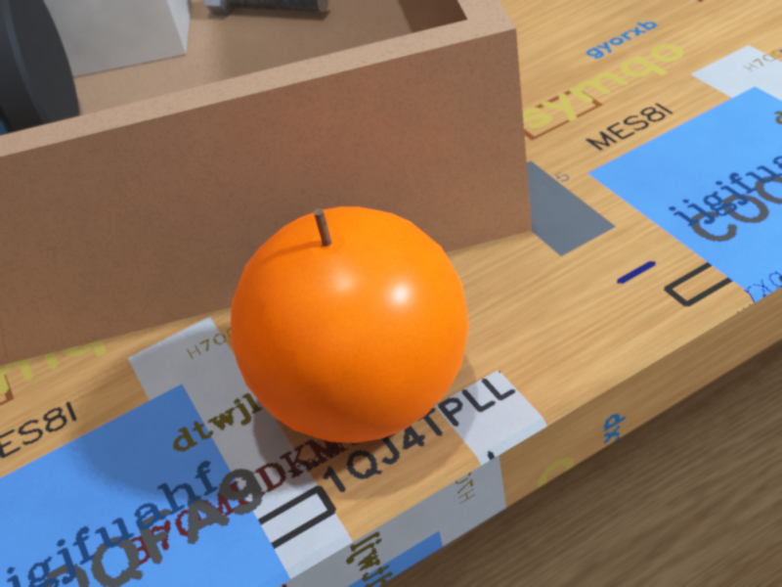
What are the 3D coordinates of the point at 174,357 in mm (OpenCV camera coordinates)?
(-69, 20, 302)

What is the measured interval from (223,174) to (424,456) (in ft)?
0.329

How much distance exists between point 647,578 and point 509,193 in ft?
2.277

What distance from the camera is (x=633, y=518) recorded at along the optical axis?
943 mm

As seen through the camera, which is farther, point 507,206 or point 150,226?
point 507,206

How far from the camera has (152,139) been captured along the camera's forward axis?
10.49 inches

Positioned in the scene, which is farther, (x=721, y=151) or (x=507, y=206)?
(x=721, y=151)

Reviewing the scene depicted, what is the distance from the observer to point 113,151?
26.7cm

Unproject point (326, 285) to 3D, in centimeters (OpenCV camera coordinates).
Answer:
(-1.5, -0.2, 22.9)

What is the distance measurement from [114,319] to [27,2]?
141 mm

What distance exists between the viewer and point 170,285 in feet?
0.994

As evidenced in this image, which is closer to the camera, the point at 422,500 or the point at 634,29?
the point at 422,500

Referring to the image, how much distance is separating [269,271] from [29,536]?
10.2 centimetres

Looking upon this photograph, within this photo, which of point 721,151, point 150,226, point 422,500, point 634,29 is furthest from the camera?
point 634,29

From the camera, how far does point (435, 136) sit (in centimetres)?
28.4

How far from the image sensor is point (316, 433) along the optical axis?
9.64 inches

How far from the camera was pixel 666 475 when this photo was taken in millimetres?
970

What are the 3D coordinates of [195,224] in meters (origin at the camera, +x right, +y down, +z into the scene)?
(-0.059, -0.021, 0.289)

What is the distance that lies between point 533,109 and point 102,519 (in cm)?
21.5

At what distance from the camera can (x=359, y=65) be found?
26.4 centimetres

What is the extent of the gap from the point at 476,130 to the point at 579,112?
8.8 cm

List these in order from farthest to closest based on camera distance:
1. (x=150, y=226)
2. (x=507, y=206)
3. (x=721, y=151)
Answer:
(x=721, y=151)
(x=507, y=206)
(x=150, y=226)

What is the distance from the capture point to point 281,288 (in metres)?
0.233
